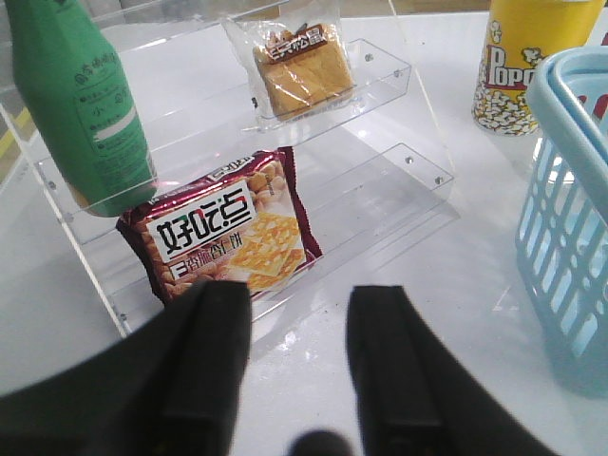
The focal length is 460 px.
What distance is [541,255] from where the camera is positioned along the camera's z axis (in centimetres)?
39.3

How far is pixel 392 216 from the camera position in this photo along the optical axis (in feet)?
1.631

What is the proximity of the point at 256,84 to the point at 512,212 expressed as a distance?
298mm

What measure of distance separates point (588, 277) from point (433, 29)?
23.59 inches

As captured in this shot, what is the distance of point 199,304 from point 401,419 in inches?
2.00

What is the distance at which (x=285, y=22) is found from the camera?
1.347 ft

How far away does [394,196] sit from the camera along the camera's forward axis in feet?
1.700

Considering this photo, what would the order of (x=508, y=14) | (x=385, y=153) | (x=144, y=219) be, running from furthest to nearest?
(x=385, y=153) → (x=508, y=14) → (x=144, y=219)

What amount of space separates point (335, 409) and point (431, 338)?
29.1cm

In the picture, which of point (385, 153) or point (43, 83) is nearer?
point (43, 83)

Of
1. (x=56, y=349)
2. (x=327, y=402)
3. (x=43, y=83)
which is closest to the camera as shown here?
(x=43, y=83)

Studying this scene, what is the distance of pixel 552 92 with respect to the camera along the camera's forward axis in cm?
31.6

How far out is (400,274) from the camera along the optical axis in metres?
0.443

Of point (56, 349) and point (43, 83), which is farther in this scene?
point (56, 349)

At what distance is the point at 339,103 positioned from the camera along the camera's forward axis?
0.437 meters

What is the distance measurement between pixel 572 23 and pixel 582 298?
294 mm

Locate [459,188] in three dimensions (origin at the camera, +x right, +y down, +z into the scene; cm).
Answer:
(17.3, -2.1, 52.3)

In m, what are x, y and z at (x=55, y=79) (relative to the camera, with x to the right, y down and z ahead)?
(-0.150, -0.077, 0.282)

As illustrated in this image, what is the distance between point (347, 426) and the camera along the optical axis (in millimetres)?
347

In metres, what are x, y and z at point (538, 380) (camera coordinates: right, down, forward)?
(0.183, 0.136, 0.368)

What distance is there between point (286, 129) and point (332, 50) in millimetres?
82

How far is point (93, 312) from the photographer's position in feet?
1.388

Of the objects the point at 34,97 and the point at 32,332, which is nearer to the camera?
the point at 34,97
